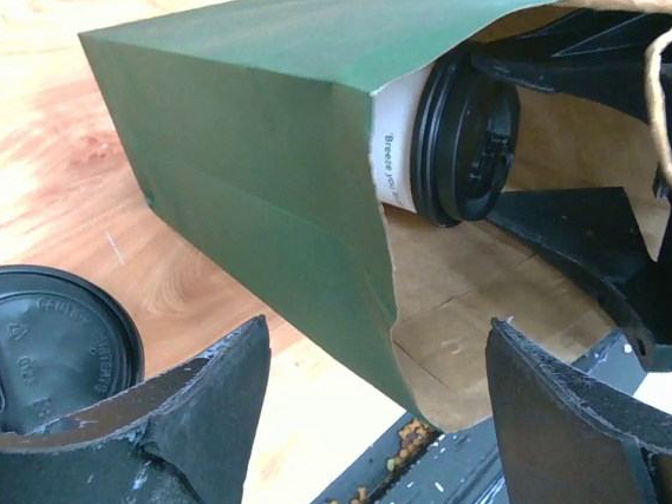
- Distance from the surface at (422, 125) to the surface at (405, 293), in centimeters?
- ~7.6 cm.
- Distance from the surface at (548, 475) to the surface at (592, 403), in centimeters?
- ~1.8 cm.
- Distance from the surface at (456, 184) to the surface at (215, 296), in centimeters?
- ~19.7 cm.
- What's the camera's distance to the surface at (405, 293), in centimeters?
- ~23.6 cm.
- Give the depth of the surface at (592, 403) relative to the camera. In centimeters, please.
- ~8.3 cm.
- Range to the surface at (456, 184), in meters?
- ~0.224 m.
